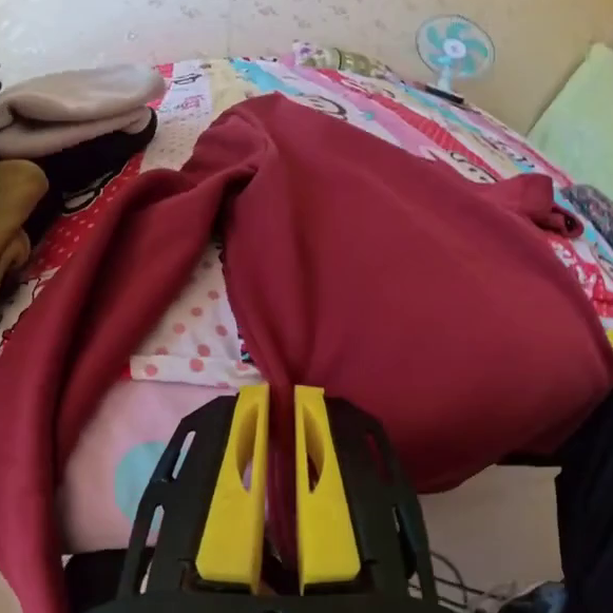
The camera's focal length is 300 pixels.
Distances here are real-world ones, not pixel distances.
Can you estimate how far the spot at pixel (480,159) is from the spot at pixel (84,538)? Reply in plain English.
Approximately 97.9 centimetres.

Is the gap between the camera and the spot at pixel (480,159) smaller than 100 centimetres?
yep

Roughly how far is the spot at pixel (184,508) from the spot at pixel (83,382) in the actual scene? Reply in plain English.
~14.1 centimetres

How far is the spot at pixel (84,538) from where the picture was taken? Reply in plain English.
Approximately 12.2 centimetres.

